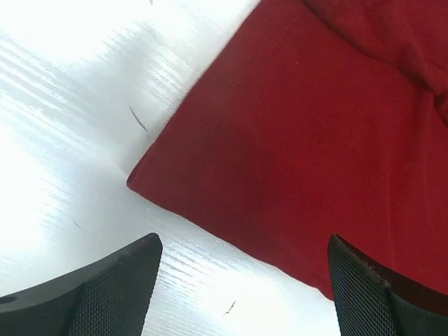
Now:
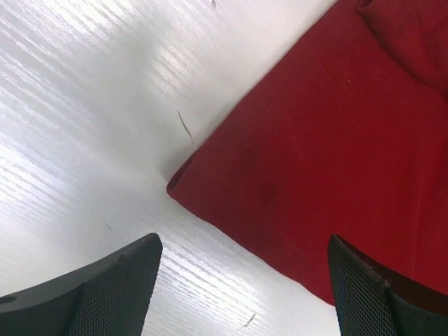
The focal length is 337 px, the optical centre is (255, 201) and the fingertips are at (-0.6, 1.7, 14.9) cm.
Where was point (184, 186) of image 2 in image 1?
[144, 178]
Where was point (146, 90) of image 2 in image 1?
[96, 90]
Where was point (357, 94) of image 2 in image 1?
[306, 73]
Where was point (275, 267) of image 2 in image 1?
[248, 252]
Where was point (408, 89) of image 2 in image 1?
[358, 64]
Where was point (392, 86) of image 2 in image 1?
[342, 63]
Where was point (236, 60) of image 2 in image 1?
[180, 54]
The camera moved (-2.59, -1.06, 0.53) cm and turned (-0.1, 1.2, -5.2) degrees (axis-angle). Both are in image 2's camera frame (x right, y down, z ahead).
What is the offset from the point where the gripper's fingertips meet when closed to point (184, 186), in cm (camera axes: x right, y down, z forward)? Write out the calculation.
In image 1: (144, 178)
Lens distortion: small
Without the rotation = (144, 178) rotated by (0.1, -1.2, 5.2) degrees = (139, 167)
Parallax in x = 139 − 184 = -45 px
Pixels from centre = 139 − 255 = -116 px
Depth = (focal length × move right − pixels from centre × move ahead) ÷ parallax = (337 × (-2.59) − (-116) × 0.53) ÷ (-45) = (-872.83 − (-61.48)) ÷ (-45) = -811.35 ÷ (-45) = 18.0 cm
Right of the camera = (x − centre x) × depth ÷ focal length = (184 − 255) × 18.0 ÷ 337 = -3.8 cm
Down from the camera = (y − centre y) × depth ÷ focal length = (186 − 201) × 18.0 ÷ 337 = -0.8 cm
Offset = (right, down, depth) − fingertips = (-3.8, -0.8, 18.0) − (-0.6, 1.7, 14.9) = (-3.2, -2.5, 3.1) cm
Between the fingers? no
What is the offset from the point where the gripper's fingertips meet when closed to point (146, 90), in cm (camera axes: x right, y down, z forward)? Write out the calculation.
In image 1: (96, 90)
Lens distortion: small
Without the rotation = (96, 90) rotated by (0.1, -1.2, 5.2) degrees = (98, 74)
Parallax in x = 98 − 146 = -48 px
Pixels from centre = 98 − 255 = -157 px
Depth = (focal length × move right − pixels from centre × move ahead) ÷ parallax = (337 × (-2.59) − (-157) × 0.53) ÷ (-48) = (-872.83 − (-83.21)) ÷ (-48) = -789.62 ÷ (-48) = 16.5 cm
Right of the camera = (x − centre x) × depth ÷ focal length = (146 − 255) × 16.5 ÷ 337 = -5.3 cm
Down from the camera = (y − centre y) × depth ÷ focal length = (90 − 201) × 16.5 ÷ 337 = -5.4 cm
Offset = (right, down, depth) − fingertips = (-5.3, -5.4, 16.5) − (-0.6, 1.7, 14.9) = (-4.7, -7.1, 1.6) cm
Between the fingers? no
